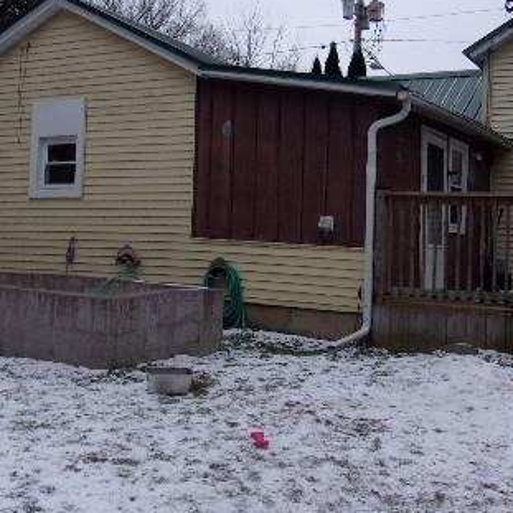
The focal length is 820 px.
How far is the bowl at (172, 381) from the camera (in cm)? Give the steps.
Edge pixels: (146, 381), (192, 381)
Physical span ~ 35.6 cm
Span in pixels = 192 - 146 = 46 px
Distance from the camera = focal length * physical span / span in pixels = 820 * 35.6 / 46 = 634.6 cm
